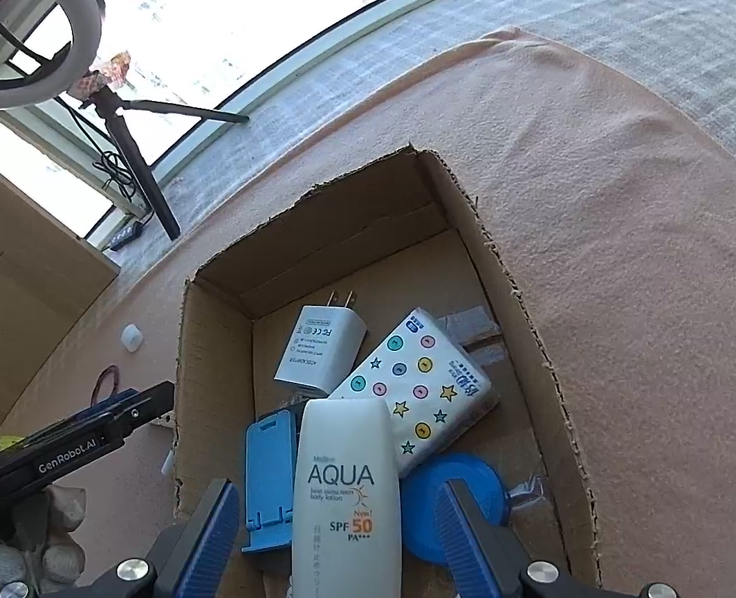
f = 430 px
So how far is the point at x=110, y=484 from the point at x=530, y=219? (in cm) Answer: 38.7
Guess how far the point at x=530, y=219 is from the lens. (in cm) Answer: 23.8
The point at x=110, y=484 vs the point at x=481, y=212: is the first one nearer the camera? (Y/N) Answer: N.
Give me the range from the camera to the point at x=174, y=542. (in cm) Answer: 7.5
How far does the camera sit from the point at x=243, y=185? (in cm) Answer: 40.6
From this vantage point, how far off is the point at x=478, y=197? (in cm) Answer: 26.5
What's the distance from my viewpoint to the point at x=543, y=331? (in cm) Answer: 20.2
